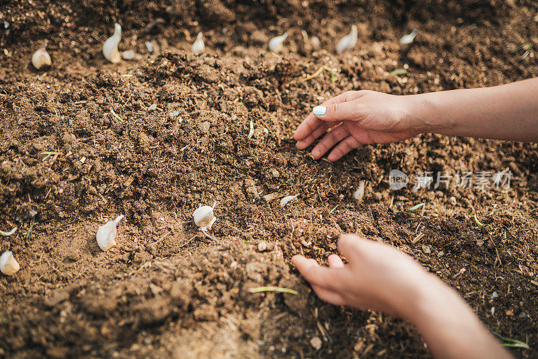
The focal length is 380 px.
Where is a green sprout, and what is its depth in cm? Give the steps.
Pixel: (512, 342)
Edges: (493, 333), (530, 348)
Apparent span = √((530 − 493)² + (348 − 333)²) = 40 px
Real span ≈ 4.0 cm
Depth = focal length × real span / apparent span = 380 × 4.0 / 40 = 38.0 cm
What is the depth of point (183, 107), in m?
0.484
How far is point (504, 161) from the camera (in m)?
0.538
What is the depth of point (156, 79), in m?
0.504
